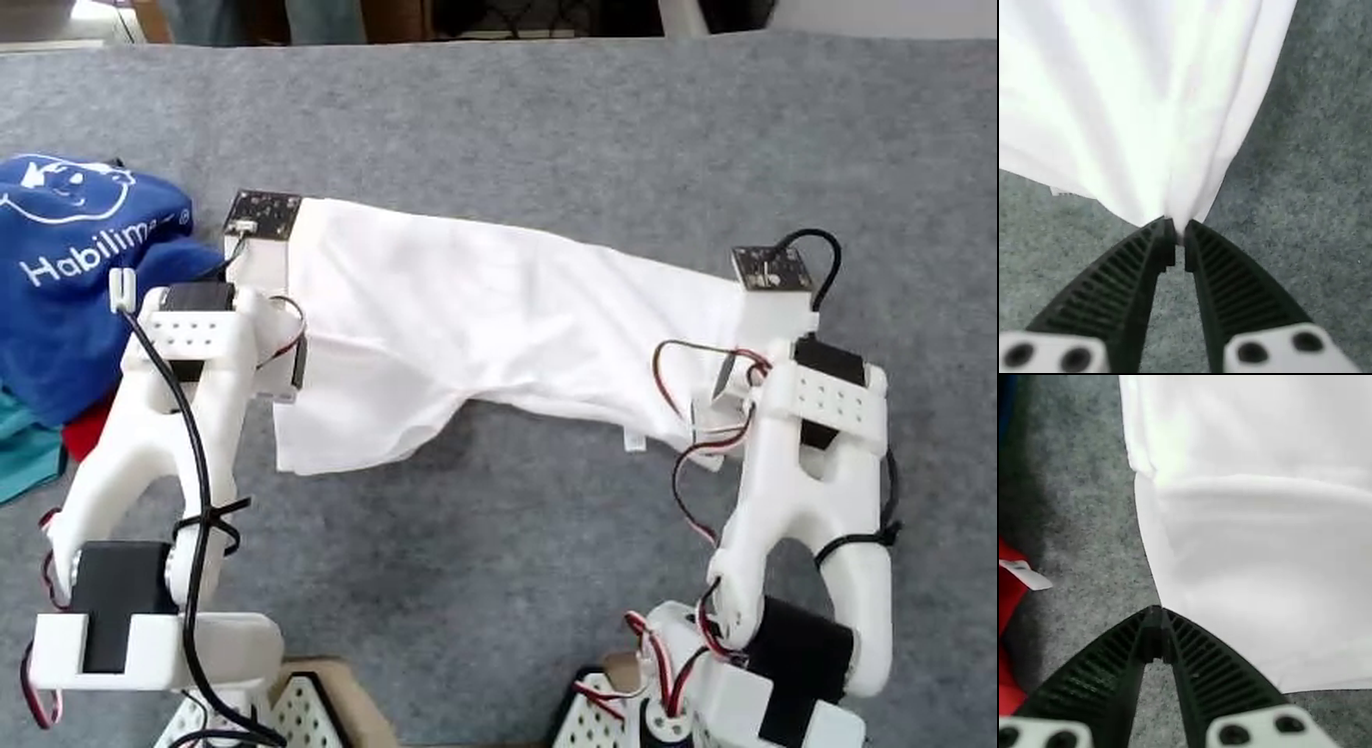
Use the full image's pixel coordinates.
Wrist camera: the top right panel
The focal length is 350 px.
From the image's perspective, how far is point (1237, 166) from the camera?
0.139 metres

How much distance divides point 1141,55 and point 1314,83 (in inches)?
2.49

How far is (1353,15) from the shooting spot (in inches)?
4.68

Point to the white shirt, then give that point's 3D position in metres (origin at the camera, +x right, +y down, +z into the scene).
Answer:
[1132, 93], at (-0.019, -0.034, 0.129)

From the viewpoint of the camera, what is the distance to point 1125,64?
0.126 metres

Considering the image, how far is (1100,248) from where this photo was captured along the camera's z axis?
152mm

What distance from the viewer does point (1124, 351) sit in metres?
0.081

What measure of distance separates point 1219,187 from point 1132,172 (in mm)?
35

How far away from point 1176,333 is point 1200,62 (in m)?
0.122

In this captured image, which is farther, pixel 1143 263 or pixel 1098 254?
pixel 1098 254

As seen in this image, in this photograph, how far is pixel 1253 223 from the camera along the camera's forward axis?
14.7 cm

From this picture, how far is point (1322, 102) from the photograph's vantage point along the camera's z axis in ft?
0.423

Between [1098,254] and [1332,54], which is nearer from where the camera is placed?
[1332,54]

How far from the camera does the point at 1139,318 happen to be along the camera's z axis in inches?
3.76

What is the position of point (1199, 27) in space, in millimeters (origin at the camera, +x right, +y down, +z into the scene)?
(5, -54, 119)

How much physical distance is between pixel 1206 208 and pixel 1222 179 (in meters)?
0.014

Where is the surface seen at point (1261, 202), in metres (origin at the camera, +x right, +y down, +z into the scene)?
(0.031, 0.007, 0.143)

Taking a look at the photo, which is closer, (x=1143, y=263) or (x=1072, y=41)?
(x=1143, y=263)
